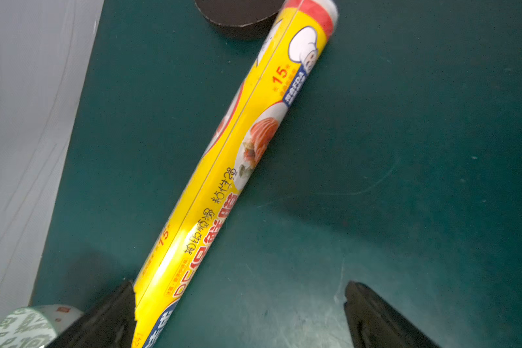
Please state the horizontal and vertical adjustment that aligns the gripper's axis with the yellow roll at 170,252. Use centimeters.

Shift 5.3 centimeters to the left and 3.5 centimeters down.

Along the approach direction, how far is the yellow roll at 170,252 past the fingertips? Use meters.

About 0.057 meters along the axis.

